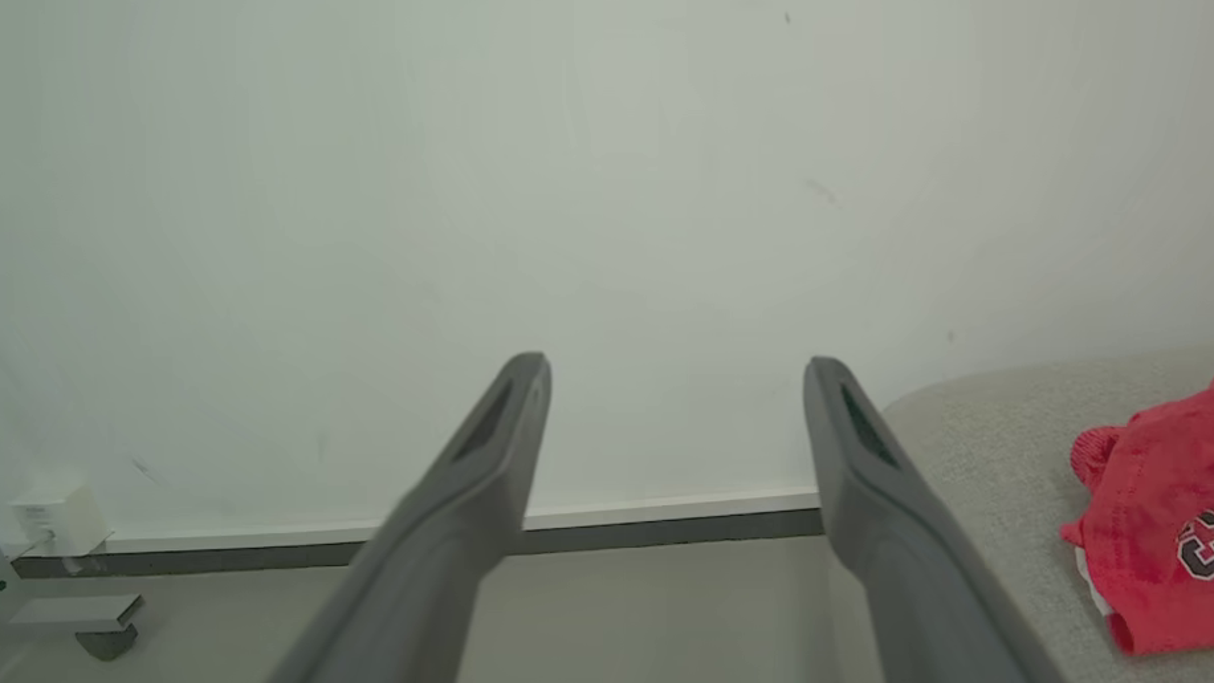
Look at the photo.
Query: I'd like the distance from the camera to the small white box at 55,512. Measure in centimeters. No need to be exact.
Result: 81 cm.
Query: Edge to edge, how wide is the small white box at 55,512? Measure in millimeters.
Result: 94 mm.
